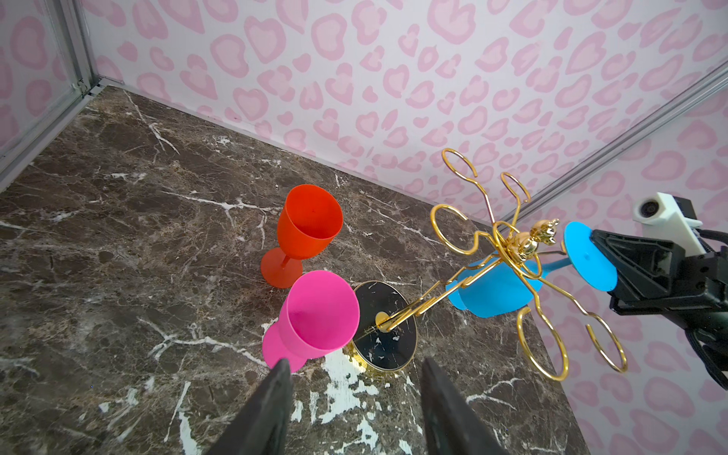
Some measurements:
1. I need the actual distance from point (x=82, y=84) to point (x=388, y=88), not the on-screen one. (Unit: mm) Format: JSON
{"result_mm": 601}
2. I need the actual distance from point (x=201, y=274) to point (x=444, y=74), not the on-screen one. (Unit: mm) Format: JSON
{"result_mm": 596}
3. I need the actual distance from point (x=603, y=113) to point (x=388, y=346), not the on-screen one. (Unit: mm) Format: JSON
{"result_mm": 758}
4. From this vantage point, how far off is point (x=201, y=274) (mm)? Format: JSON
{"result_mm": 392}
